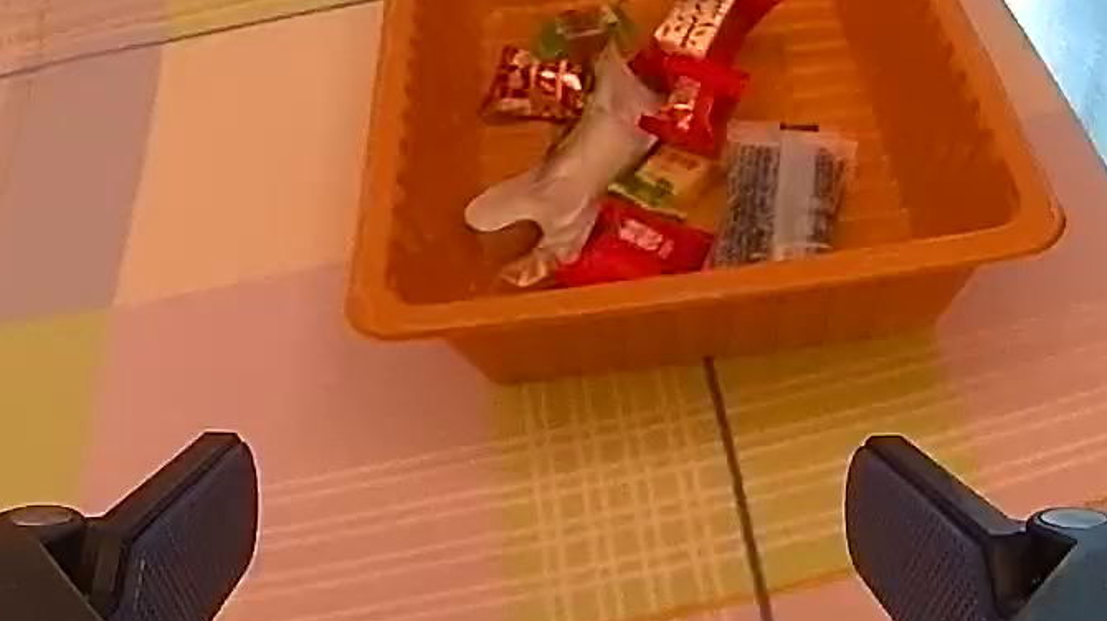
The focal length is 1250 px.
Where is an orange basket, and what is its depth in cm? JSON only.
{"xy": [871, 52], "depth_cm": 50.0}
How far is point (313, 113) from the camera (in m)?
0.543
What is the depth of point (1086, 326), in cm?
40.2
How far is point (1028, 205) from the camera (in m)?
0.359
